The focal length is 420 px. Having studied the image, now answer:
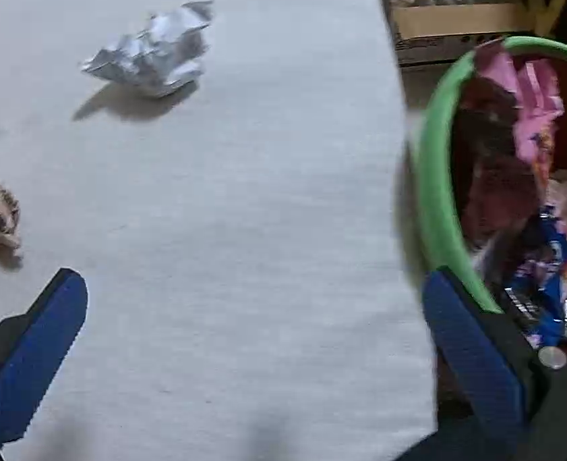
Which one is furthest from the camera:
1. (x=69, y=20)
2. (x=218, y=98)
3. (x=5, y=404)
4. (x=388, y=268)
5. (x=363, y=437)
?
(x=69, y=20)

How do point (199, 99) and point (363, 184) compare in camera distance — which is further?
point (199, 99)

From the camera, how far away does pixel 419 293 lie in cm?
22.8

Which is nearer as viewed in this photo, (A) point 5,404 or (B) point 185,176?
(A) point 5,404

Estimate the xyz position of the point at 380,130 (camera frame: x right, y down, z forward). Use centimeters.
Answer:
(6.5, -6.5, 26.6)

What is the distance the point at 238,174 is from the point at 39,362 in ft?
0.643

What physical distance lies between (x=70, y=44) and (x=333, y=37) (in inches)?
9.60

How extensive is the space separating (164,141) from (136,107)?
0.139 ft

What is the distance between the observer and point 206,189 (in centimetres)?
26.1

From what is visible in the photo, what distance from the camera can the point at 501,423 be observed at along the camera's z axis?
0.234 ft

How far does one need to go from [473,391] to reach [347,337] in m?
0.139

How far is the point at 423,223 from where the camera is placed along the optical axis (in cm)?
22.4

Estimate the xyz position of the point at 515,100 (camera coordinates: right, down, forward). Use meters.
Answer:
(0.139, -0.070, 0.210)

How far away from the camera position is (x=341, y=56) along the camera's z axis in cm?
29.0

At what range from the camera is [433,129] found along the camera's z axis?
8.79 inches

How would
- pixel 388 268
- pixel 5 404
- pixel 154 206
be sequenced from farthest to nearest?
1. pixel 154 206
2. pixel 388 268
3. pixel 5 404

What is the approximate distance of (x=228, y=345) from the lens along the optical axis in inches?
8.94

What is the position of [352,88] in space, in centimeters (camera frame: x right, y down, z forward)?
(5.0, -9.9, 27.9)

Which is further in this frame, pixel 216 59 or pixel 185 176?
pixel 216 59

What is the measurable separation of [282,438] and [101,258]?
0.156 metres

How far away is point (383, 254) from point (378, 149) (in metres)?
0.070

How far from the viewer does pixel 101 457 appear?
0.675 feet

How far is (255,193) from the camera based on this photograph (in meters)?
0.258
